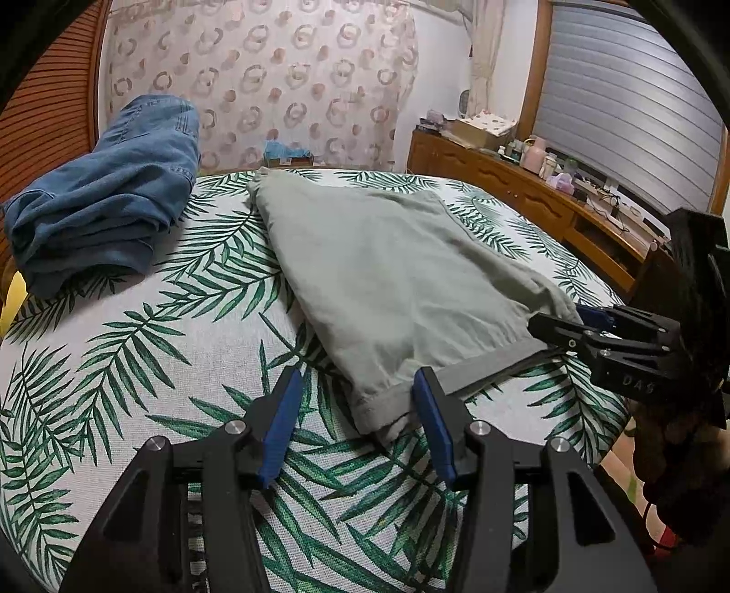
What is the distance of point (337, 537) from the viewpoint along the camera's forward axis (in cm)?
8.2

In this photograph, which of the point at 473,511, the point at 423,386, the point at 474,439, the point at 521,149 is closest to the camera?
the point at 473,511

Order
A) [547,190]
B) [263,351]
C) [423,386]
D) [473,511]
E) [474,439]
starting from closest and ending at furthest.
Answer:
[473,511], [474,439], [423,386], [263,351], [547,190]

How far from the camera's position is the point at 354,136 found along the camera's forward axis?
1902mm

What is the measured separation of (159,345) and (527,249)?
0.400 m

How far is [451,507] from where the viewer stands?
0.313 feet

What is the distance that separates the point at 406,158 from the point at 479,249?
2324 millimetres

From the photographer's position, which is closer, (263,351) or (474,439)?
(474,439)

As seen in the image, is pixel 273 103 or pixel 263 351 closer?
pixel 263 351

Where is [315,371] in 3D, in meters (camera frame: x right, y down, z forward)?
(-0.022, 0.033, 0.144)

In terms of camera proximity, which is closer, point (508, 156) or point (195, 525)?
point (195, 525)

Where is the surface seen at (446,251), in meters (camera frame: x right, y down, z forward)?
(0.076, -0.049, 0.234)

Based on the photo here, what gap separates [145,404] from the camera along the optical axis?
106 mm

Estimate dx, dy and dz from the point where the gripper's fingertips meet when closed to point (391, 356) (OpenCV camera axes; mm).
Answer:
(17, -11, 8)

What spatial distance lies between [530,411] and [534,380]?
28mm

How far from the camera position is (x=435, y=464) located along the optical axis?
77 millimetres

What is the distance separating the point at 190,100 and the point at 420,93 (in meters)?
1.748

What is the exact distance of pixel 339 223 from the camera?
236mm

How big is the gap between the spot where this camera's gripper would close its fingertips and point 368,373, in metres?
0.008

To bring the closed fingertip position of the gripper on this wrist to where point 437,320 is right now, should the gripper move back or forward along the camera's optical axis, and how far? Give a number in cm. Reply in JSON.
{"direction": "forward", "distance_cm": 3.9}

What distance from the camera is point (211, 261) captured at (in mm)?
202

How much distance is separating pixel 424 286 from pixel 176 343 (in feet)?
0.535

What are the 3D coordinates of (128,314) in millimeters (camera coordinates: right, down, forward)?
(-156, 4, 146)

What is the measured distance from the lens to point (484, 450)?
0.067m

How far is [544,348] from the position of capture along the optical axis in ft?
0.544

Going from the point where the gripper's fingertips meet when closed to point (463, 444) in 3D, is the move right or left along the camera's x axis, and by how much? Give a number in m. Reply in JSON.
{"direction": "right", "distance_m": 0.031}

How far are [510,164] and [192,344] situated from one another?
1978 millimetres
